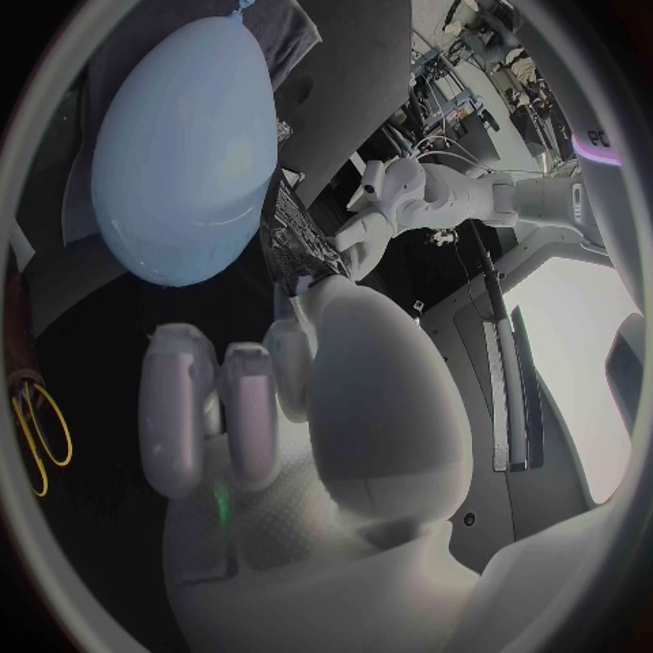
Q: Next, the distance between the surface at (416, 265) and the surface at (298, 154).
A: 2.94 metres.
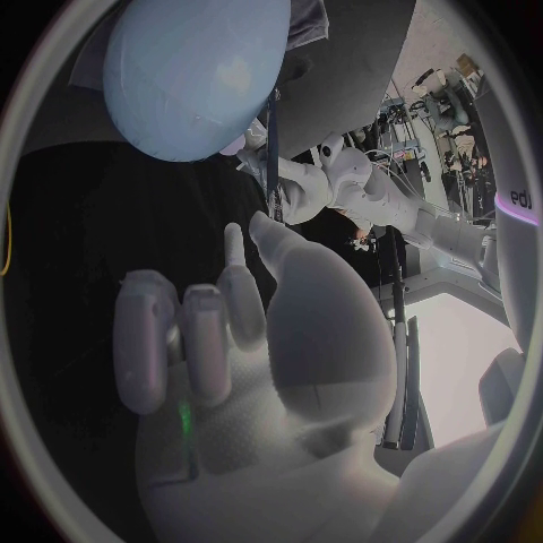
Q: Next, the distance between the surface at (167, 167) and the surface at (206, 200).
A: 0.29 metres.
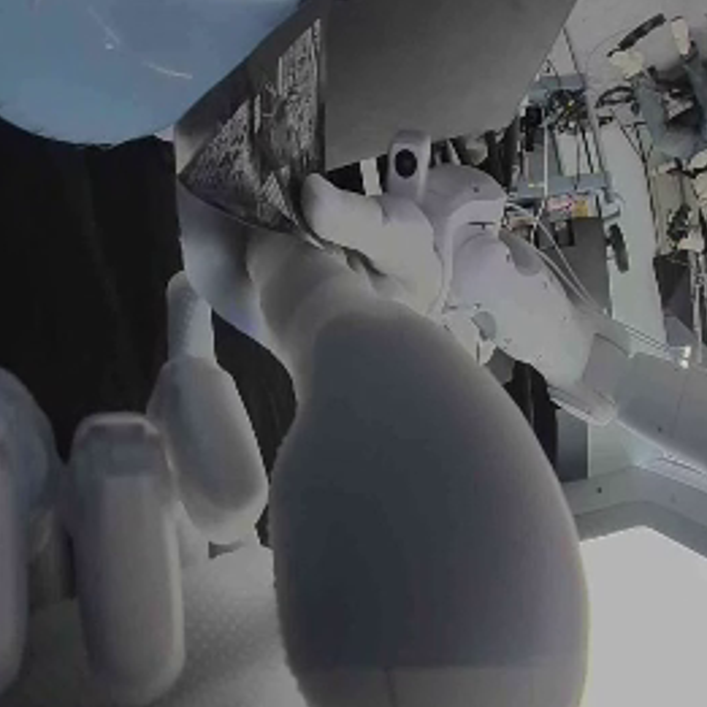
Q: Next, the distance between the surface at (66, 299) and the surface at (77, 337).
A: 0.07 metres.
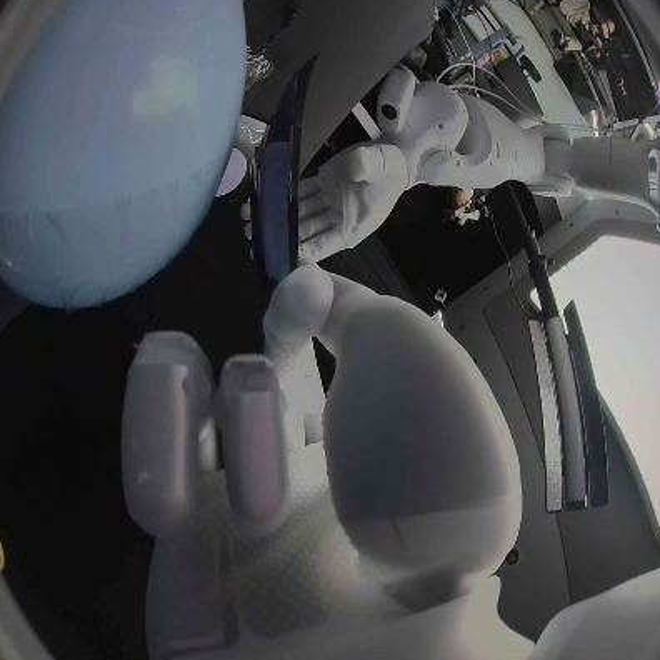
Q: Next, the distance between the surface at (462, 267) and the surface at (189, 212).
A: 3.29 metres.
